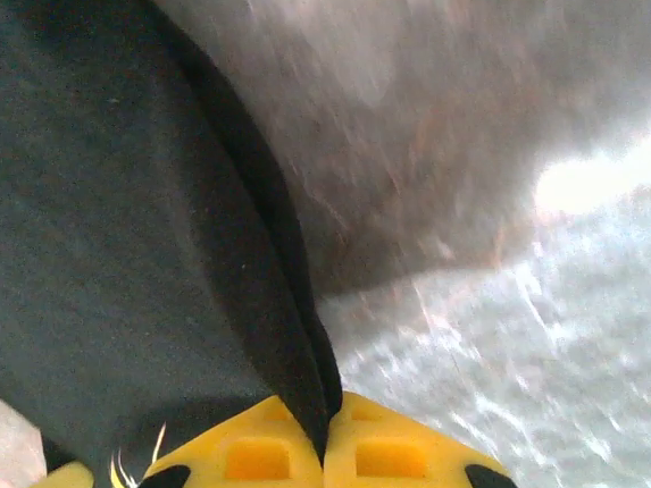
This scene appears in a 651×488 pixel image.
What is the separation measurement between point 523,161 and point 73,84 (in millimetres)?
92

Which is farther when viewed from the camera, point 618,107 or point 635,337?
point 635,337

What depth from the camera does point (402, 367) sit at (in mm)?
123

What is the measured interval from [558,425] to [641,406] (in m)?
0.02

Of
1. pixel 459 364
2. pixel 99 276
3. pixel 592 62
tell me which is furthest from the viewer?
pixel 99 276

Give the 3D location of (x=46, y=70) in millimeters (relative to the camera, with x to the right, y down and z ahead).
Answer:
(-60, -37, 94)

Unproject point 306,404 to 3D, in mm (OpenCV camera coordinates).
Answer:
(-4, 29, 80)

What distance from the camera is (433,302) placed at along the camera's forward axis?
0.10 m

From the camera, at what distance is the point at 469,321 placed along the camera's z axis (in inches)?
4.10

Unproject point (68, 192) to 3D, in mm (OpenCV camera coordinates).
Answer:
(-69, -14, 118)

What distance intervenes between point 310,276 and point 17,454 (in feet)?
1.39

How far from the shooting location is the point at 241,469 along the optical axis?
7.1cm

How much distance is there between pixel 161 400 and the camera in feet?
0.56

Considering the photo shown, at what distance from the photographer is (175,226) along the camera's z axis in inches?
4.27

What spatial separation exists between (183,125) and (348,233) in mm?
41

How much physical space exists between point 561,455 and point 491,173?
0.09 m

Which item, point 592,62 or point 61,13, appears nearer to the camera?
point 592,62

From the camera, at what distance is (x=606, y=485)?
0.412 feet

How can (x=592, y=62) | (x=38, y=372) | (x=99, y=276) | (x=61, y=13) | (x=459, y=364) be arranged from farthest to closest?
(x=38, y=372), (x=99, y=276), (x=459, y=364), (x=61, y=13), (x=592, y=62)

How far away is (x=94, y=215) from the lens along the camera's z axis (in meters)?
0.12

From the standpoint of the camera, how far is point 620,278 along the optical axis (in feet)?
0.28

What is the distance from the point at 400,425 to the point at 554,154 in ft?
0.17

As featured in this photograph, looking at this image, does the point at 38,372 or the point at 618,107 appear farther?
the point at 38,372
